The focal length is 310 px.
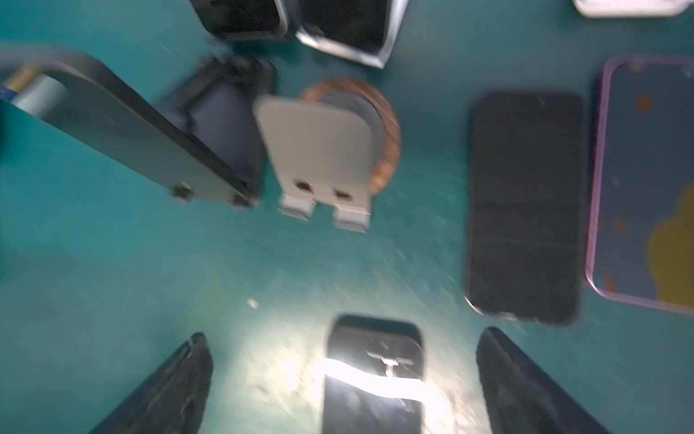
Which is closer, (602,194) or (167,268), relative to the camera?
(602,194)

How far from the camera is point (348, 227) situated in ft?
0.78

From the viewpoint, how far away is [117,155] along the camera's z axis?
0.18 metres

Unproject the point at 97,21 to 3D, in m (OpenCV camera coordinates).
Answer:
(-0.248, -0.181, 0.273)

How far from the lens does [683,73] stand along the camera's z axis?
20.0 cm

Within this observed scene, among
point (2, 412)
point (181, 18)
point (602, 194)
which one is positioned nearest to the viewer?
point (602, 194)

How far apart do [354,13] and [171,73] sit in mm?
182

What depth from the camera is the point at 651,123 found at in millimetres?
204

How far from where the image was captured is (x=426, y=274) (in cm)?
23.5

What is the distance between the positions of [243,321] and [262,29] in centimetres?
21.9

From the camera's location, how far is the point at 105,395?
281 mm

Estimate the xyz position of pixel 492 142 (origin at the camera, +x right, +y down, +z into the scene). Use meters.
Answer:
(0.105, -0.051, 0.220)

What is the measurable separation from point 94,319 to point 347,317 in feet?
0.76

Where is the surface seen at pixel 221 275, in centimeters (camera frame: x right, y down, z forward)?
(-10.6, 4.4, 26.1)

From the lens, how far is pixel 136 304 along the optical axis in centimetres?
27.4

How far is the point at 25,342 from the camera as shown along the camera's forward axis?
0.964ft

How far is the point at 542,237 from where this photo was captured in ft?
0.71

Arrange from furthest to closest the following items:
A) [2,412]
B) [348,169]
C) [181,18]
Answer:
[2,412], [181,18], [348,169]

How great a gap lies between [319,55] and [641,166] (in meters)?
0.24

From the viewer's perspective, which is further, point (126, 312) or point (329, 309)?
point (126, 312)

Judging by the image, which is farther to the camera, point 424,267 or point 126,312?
point 126,312

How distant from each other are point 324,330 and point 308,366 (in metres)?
0.03

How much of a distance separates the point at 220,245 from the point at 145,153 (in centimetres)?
10.7
